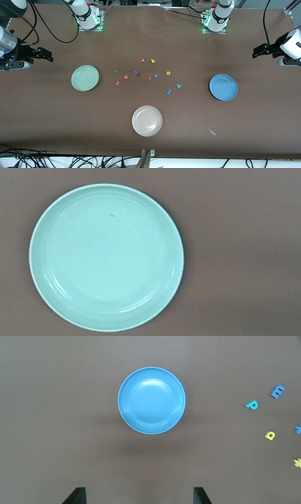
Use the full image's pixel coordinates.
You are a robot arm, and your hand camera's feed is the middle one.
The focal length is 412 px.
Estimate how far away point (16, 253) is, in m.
0.556
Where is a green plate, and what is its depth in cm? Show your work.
Location: (106, 257)
Edges: (29, 258), (184, 258)
Size in the image = 184 - 29 = 155 px
True size: about 20.0 cm
Depth = focal length * true size / size in the image = 412 * 20.0 / 155 = 53.2 cm
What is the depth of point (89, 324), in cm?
55.8
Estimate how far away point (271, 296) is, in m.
0.552
